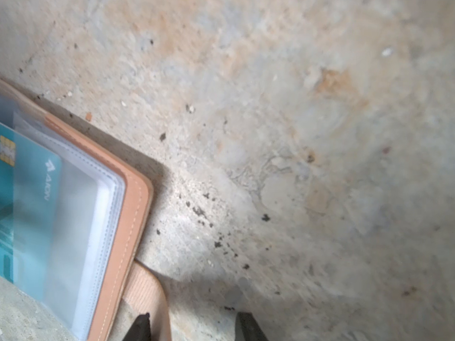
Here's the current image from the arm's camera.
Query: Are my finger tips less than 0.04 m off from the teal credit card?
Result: no
